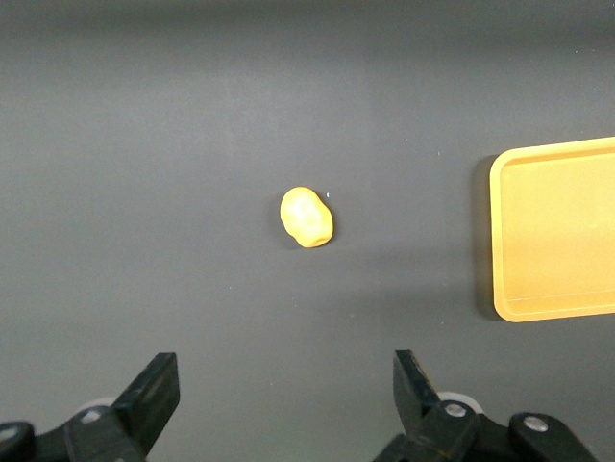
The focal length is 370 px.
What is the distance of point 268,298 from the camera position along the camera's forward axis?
613 mm

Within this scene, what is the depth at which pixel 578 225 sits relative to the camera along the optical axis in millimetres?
565

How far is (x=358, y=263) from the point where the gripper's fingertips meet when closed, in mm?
441

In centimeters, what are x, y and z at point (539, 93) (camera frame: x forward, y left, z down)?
(54.0, -33.5, -20.6)

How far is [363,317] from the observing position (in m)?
0.612

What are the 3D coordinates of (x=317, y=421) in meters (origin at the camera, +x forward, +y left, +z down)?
(0.648, -0.012, 0.325)

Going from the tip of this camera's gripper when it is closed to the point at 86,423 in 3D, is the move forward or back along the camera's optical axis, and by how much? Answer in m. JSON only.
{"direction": "back", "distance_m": 0.063}

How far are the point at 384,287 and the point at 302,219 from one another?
0.181 m

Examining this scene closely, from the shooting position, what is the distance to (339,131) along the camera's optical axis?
1.842ft

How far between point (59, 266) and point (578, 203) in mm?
834

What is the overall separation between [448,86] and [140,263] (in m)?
0.553

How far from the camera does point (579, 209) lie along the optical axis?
0.561 metres

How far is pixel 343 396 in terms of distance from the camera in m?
0.638

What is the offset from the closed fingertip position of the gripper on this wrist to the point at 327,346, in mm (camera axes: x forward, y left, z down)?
(459, -38, 123)

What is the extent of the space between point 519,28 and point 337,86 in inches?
10.58

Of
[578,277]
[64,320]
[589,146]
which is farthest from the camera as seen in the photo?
[64,320]

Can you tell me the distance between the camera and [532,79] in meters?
0.537

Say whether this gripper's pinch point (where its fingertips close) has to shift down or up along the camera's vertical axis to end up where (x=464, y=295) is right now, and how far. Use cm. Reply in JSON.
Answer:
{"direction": "down", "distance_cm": 3.4}

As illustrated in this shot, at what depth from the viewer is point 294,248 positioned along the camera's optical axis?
1.957 feet

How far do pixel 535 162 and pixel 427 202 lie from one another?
16.9 centimetres

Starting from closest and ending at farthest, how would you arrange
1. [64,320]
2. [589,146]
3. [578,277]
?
1. [589,146]
2. [578,277]
3. [64,320]

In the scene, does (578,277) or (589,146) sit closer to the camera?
(589,146)

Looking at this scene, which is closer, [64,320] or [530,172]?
[530,172]

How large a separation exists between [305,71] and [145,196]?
1.031ft

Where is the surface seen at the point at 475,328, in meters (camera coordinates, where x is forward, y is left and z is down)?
(0.607, -0.270, 0.153)

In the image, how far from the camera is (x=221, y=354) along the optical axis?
63.3 cm

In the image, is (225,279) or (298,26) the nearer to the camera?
(298,26)
